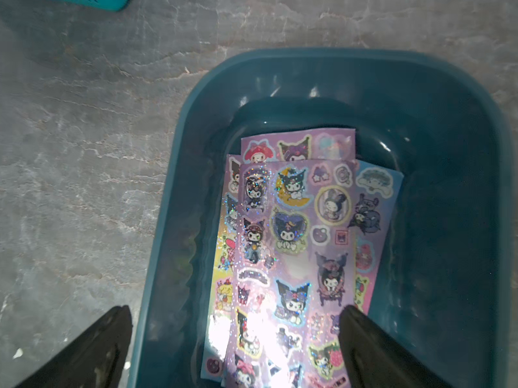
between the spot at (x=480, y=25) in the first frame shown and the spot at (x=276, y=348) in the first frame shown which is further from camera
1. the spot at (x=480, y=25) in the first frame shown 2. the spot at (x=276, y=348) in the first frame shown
1
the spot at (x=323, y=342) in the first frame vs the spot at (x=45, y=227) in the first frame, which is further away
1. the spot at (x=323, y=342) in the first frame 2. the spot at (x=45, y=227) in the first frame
2
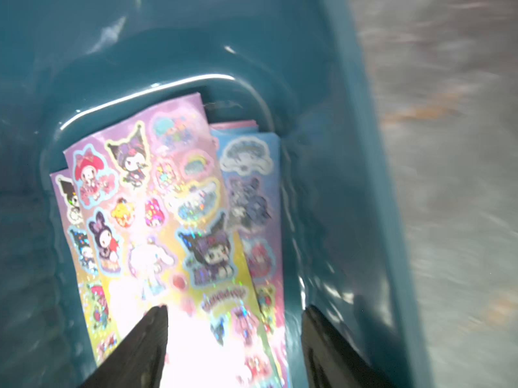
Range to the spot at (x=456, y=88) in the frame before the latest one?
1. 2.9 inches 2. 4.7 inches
2
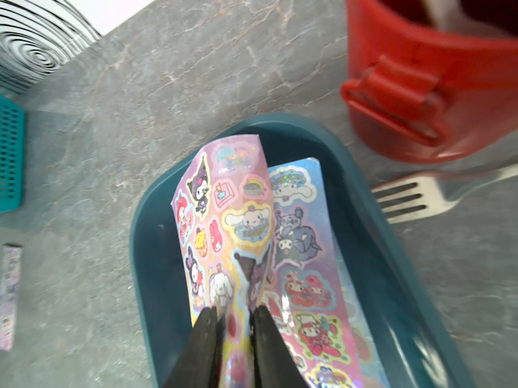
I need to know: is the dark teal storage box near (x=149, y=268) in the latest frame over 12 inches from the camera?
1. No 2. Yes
1
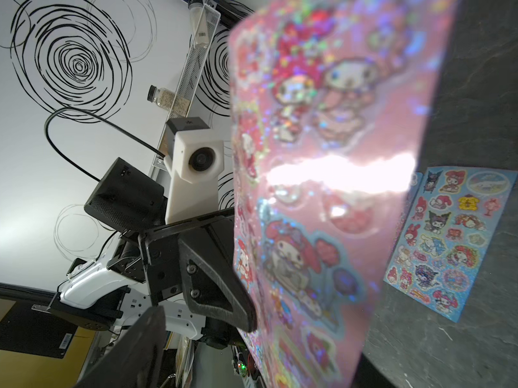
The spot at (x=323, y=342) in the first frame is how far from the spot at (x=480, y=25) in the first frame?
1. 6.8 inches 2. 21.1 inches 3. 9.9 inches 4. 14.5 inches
3
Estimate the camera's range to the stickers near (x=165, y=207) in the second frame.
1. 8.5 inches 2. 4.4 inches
2
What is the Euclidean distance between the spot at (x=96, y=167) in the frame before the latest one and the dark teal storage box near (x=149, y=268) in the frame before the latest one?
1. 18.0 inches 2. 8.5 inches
2
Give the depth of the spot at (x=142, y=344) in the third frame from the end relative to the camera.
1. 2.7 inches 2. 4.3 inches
1
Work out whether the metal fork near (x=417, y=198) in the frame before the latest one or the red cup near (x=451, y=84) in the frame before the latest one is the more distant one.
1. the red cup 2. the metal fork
2
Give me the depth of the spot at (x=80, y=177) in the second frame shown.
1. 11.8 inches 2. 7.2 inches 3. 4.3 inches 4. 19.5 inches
3
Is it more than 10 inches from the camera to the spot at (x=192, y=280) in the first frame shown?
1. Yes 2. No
2
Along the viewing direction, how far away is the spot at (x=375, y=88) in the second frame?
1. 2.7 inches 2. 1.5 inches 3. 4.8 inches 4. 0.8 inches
3
